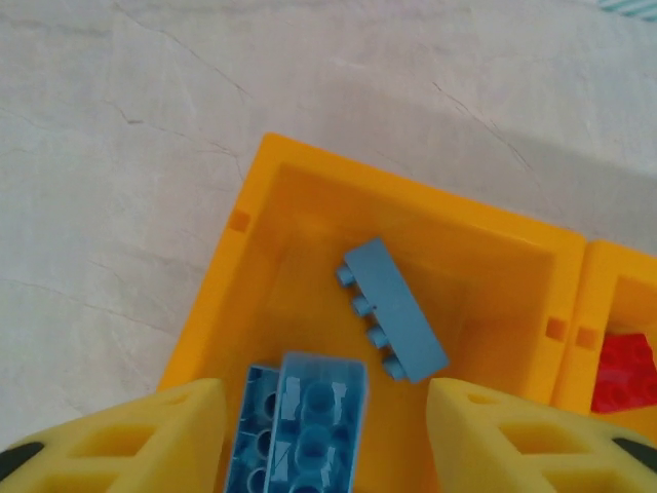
Pushing the red lego at (626, 382) from its right side in the image, would it travel toward the middle or the edge of the photo?
a) the edge b) the middle
b) the middle

If the blue lego at (402, 328) is tapped gently on its left side as the camera sees it, so it shifts a bit, are the red lego at (626, 382) and the blue lego at (402, 328) closer together or further apart afterwards?
a) closer together b) further apart
a) closer together

